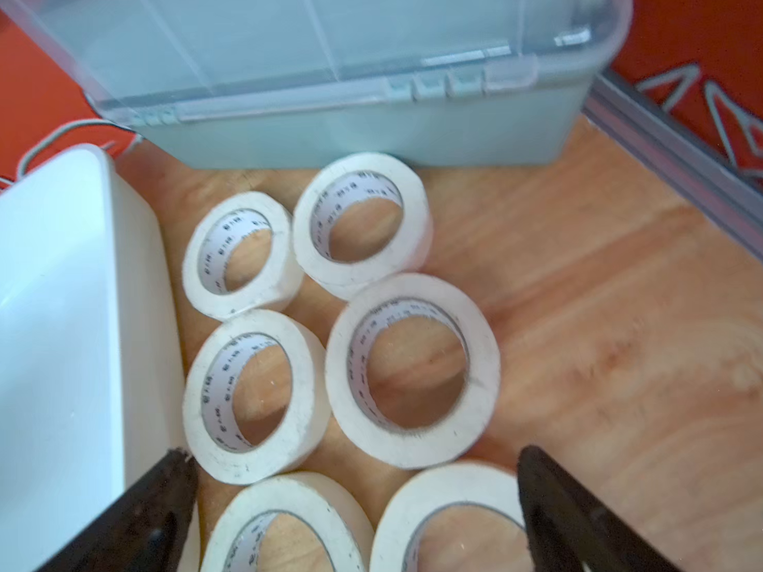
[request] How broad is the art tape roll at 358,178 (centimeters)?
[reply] 11.5cm
